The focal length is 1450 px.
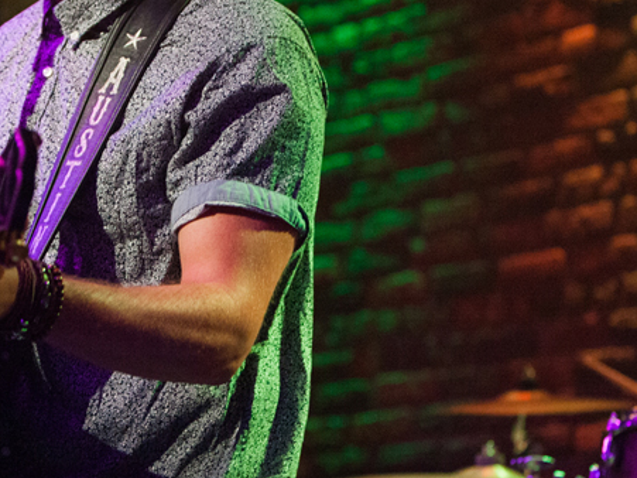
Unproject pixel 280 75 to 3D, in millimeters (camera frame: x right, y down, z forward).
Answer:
(-48, -205, 1807)

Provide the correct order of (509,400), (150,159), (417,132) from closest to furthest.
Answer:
(150,159)
(509,400)
(417,132)

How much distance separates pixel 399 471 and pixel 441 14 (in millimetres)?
1470

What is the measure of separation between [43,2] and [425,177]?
268 centimetres

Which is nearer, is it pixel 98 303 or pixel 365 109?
pixel 98 303

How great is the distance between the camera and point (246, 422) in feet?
5.83

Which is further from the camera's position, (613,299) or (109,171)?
(613,299)

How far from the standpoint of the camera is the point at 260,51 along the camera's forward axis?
1.81 metres

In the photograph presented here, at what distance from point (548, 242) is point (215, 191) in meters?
2.86

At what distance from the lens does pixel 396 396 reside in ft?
15.4

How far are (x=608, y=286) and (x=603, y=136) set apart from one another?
0.44m

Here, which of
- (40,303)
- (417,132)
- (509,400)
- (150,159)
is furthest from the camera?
(417,132)

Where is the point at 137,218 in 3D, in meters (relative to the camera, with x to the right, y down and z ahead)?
(-0.23, -0.03, 1.81)

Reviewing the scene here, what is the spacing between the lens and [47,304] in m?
1.50

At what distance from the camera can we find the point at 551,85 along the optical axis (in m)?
4.46

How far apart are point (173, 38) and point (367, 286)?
293cm

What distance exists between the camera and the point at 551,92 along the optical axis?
4.46 m

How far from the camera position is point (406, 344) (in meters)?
4.70

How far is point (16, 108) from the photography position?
207 cm

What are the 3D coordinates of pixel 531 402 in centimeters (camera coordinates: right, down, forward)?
(57, 43, 394)

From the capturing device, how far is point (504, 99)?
4557 millimetres

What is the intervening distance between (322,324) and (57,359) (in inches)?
123

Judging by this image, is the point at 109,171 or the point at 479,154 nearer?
the point at 109,171
